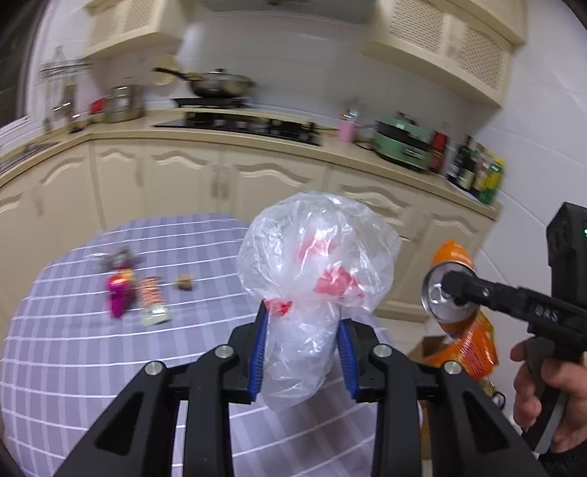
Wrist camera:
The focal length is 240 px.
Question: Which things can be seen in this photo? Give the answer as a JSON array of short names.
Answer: ["plastic bag", "gripper", "table", "tablecloth", "small wrappers", "stove", "pan", "pot", "bottles", "cupboards", "hand"]

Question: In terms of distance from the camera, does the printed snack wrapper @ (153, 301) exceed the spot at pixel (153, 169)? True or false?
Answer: false

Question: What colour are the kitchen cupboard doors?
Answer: Cream

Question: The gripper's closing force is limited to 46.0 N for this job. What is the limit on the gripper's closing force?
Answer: The closing force is limited to 46.0 N.

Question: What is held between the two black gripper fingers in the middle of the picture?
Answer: It is a crumpled clear plastic bag with some red on it.

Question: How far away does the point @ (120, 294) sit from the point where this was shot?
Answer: Its depth is about 228 mm.

